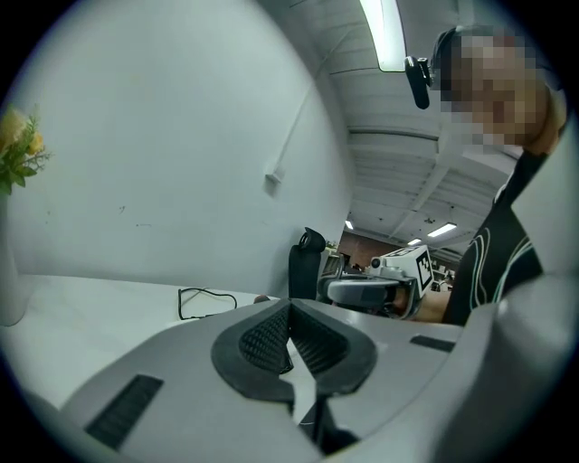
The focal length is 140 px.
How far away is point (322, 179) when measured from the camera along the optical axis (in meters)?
1.22

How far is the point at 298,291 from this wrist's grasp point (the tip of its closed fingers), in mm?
887

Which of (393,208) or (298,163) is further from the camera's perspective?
(393,208)

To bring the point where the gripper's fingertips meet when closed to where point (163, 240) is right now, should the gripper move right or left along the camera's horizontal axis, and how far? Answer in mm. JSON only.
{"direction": "left", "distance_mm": 435}

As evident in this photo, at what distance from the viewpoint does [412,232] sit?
334.3 cm

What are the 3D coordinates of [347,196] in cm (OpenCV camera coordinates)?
(97.3, -59.8, 216.7)

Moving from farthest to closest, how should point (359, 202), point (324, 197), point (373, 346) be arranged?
point (359, 202) → point (324, 197) → point (373, 346)

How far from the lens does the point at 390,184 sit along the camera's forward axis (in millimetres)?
2329

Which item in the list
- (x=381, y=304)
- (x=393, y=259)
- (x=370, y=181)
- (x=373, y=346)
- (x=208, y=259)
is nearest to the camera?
(x=373, y=346)

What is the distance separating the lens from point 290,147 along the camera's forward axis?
0.76m

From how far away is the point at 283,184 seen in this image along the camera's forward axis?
799 mm

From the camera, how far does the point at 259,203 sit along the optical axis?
0.68 m

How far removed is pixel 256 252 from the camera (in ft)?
2.47

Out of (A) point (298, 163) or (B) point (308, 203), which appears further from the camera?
(B) point (308, 203)

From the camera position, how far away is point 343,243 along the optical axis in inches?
172.14

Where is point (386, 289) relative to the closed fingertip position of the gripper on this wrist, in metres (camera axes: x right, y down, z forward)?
(0.126, 0.027, 0.049)

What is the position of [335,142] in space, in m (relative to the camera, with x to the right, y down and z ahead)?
(0.478, -0.956, 1.263)

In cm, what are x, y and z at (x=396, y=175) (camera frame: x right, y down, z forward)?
(195.9, -103.6, 203.6)

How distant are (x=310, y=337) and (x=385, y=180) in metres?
3.12

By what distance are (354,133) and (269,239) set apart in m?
1.91

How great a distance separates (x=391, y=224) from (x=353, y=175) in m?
2.61

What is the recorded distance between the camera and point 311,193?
1102 millimetres

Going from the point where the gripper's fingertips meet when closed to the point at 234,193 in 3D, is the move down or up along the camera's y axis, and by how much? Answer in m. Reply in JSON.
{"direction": "up", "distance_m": 0.218}

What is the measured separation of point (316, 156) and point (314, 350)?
1192 mm

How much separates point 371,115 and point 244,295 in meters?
2.13

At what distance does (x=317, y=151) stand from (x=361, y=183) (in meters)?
2.28

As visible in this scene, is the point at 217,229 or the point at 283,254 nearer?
the point at 217,229
